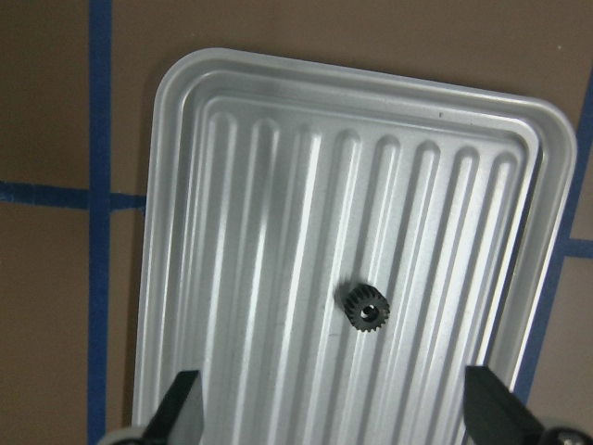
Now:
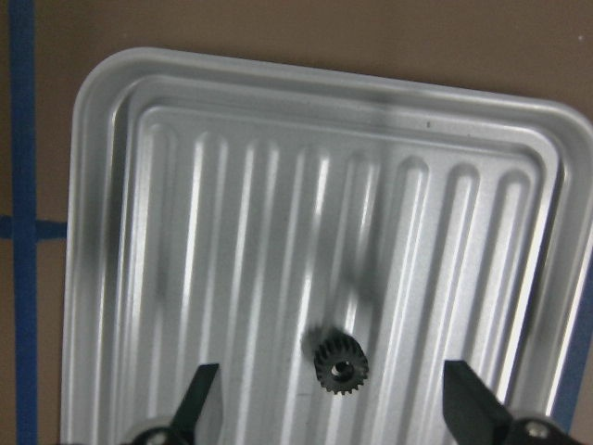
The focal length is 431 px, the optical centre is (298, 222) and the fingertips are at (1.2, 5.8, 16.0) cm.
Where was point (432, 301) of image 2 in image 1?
[438, 257]
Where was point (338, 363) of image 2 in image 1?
[364, 307]
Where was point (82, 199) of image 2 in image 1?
[158, 175]
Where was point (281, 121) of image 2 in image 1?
[323, 111]
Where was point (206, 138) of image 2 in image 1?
[261, 124]
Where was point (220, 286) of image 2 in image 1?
[269, 247]
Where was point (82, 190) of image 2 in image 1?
[158, 167]
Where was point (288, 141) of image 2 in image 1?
[329, 127]
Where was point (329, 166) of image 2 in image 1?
[361, 148]
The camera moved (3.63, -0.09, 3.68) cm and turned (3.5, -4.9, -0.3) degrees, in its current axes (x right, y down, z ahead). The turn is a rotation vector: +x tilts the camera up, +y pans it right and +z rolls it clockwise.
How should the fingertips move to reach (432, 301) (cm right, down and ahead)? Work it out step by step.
Match in image 1: (438, 257)
Lens distortion: small
Corrected for the turn = (438, 257) rotated by (-3.5, 4.9, 0.3) degrees = (481, 286)
Shift in x = 481 - 432 = 49 px
Pixels from centre = 481 - 298 = 183 px
Depth = (focal length * move right - pixels from centre * move ahead) / shift = (431 * 3.63 - 183 * 3.68) / 49 = (1564.53 - 673.44) / 49 = 891.09 / 49 = 18.2 cm
Right of the camera = (x - centre x) * depth / focal length = (432 - 298) * 18.2 / 431 = 5.7 cm
Down from the camera = (y - centre y) * depth / focal length = (301 - 222) * 18.2 / 431 = 3.3 cm
Offset = (right, down, depth) - fingertips = (5.7, 3.3, 18.2) - (1.2, 5.8, 16.0) = (4.5, -2.5, 2.2) cm
If I closed now, would that point be between the fingertips? no
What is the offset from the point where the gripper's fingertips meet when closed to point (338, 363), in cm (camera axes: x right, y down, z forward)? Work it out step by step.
Match in image 1: (364, 307)
Lens distortion: small
Corrected for the turn = (364, 307) rotated by (-3.5, 4.9, 0.3) degrees = (403, 337)
Shift in x = 403 - 338 = 65 px
Pixels from centre = 403 - 298 = 105 px
Depth = (focal length * move right - pixels from centre * move ahead) / shift = (431 * 3.63 - 105 * 3.68) / 65 = (1564.53 - 386.4) / 65 = 1178.13 / 65 = 18.1 cm
Right of the camera = (x - centre x) * depth / focal length = (338 - 298) * 18.1 / 431 = 1.7 cm
Down from the camera = (y - centre y) * depth / focal length = (363 - 222) * 18.1 / 431 = 5.9 cm
Offset = (right, down, depth) - fingertips = (1.7, 5.9, 18.1) - (1.2, 5.8, 16.0) = (0.5, 0.1, 2.1) cm
If I closed now, would that point be between the fingertips? no
